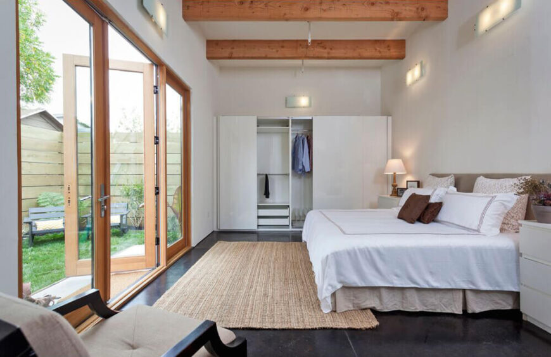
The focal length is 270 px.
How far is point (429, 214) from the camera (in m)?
2.686
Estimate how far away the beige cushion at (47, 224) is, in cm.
163.9
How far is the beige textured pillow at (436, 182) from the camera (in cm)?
334.1
